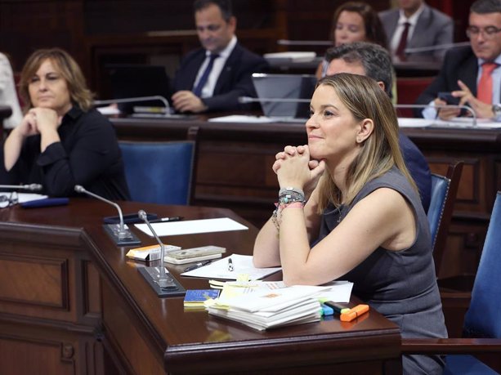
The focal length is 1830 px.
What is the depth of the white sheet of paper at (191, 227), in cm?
552.2
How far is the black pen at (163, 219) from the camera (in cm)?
572.6
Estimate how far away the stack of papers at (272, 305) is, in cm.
357.0
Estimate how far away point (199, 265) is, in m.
4.572
